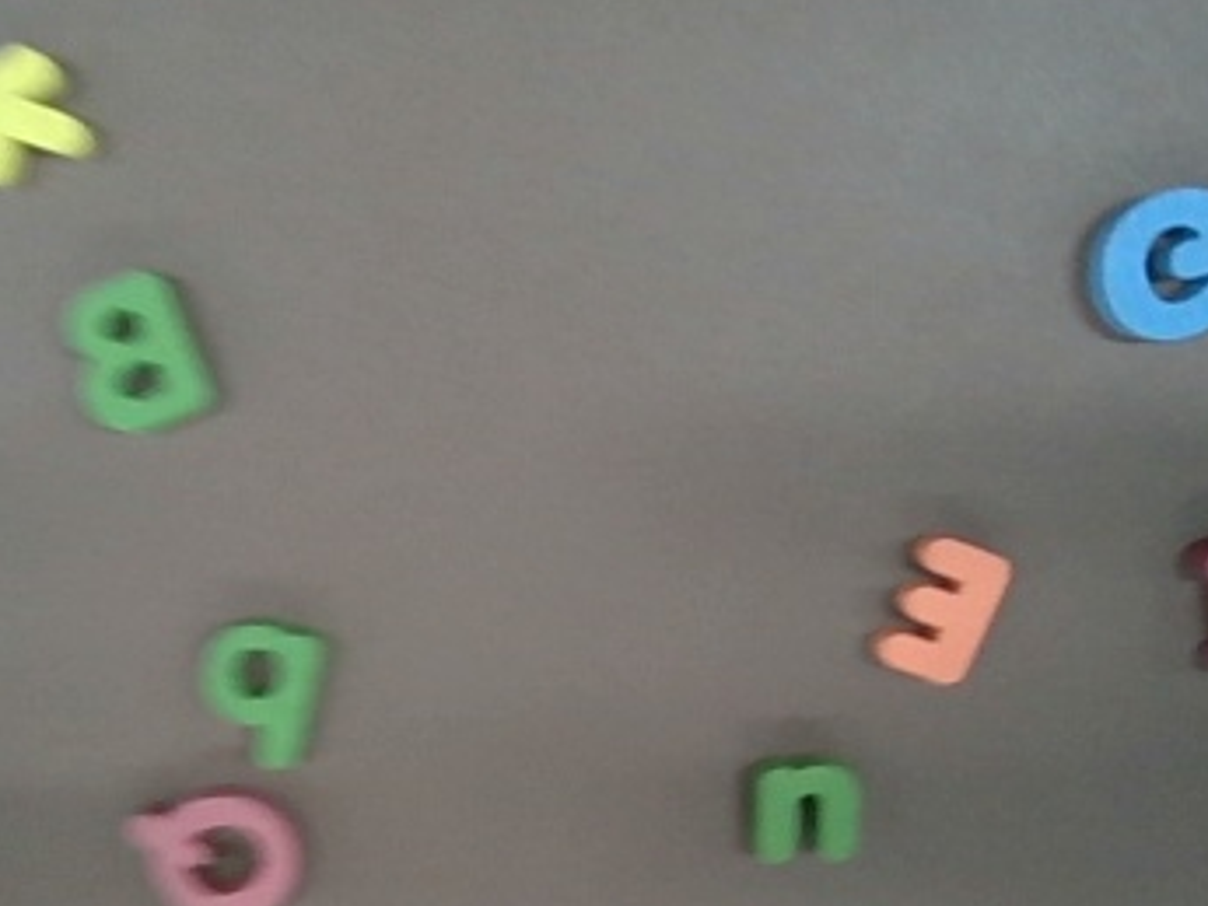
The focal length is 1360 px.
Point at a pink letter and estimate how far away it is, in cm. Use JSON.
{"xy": [222, 855], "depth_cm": 32.0}
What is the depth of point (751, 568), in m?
0.31
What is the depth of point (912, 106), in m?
0.28
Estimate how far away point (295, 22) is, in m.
0.28
